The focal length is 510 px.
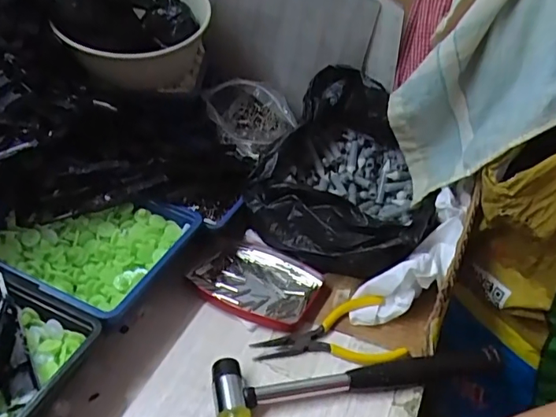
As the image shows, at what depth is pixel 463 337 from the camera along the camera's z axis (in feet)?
1.827

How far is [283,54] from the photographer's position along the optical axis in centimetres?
63.6

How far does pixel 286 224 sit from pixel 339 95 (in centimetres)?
19.1

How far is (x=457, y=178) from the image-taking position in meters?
0.466

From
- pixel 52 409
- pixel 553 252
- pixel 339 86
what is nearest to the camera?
pixel 52 409

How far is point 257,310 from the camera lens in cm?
46.8

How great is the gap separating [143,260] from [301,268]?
0.490ft

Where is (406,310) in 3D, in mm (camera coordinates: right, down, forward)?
(113, 90, 448)

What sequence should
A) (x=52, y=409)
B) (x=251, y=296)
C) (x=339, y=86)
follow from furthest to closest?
(x=339, y=86) > (x=251, y=296) > (x=52, y=409)

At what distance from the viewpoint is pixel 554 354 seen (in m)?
0.494

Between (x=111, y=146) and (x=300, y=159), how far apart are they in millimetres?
210

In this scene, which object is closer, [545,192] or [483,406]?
[545,192]

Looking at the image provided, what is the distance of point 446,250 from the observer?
479 mm

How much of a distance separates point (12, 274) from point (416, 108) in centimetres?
38.4

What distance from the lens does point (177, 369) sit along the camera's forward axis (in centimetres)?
41.5

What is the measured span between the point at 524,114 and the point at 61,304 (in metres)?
0.383

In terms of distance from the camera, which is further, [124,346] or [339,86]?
[339,86]

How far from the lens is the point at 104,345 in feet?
1.399

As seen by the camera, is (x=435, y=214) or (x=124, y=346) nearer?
(x=124, y=346)

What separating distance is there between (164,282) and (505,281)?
32.0 cm

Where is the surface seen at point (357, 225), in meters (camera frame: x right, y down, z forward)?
(0.075, 0.016, 0.480)

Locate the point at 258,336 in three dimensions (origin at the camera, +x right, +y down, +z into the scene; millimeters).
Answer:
(-17, 111, 441)

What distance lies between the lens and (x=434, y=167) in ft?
1.691
